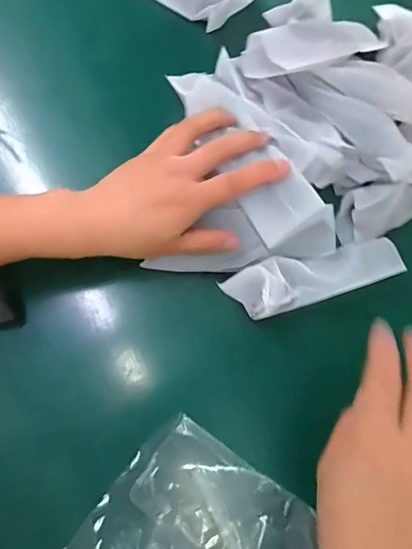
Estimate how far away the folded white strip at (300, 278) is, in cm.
33.5
